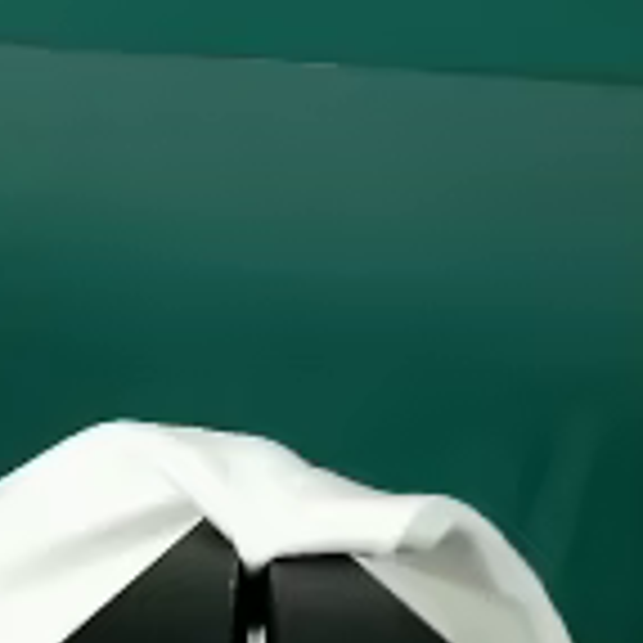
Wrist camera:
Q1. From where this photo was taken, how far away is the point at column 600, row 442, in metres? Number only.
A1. 0.607

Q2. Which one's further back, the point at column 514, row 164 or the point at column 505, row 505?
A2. point at column 514, row 164

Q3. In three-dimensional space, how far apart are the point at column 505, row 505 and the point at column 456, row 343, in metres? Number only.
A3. 0.107

